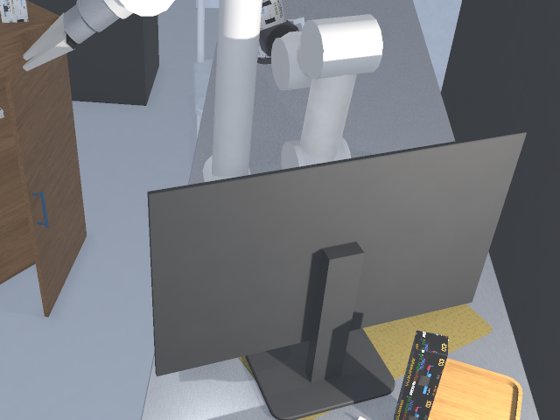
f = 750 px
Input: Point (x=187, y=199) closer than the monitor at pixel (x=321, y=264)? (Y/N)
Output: Y
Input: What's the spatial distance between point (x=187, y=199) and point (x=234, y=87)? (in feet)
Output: 1.5 ft
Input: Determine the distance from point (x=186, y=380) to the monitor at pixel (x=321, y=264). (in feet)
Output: 1.1 ft
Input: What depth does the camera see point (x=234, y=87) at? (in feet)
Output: 4.4 ft
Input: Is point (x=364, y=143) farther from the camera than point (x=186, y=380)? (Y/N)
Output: Y
